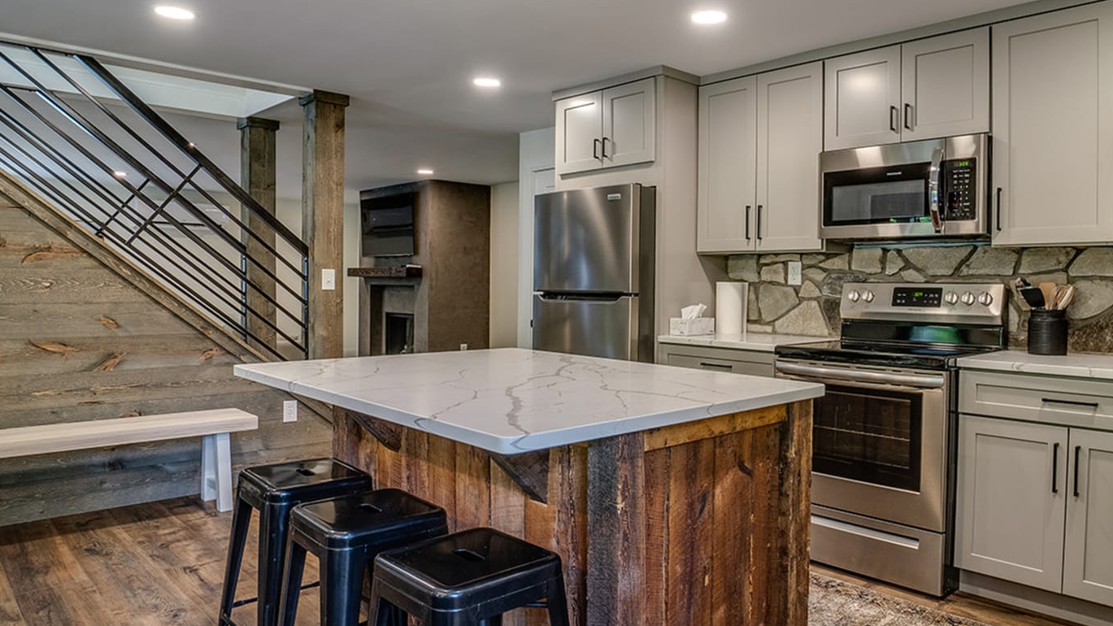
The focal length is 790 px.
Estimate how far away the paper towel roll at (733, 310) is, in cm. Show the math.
Endpoints: (731, 281), (730, 339)
Actual span ~ 31.8 cm
Apparent span = sqrt((731 - 730)**2 + (339 - 281)**2) = 58 px
Distance from the camera = focal length * actual span / apparent span = 790 * 31.8 / 58 = 433.1 cm
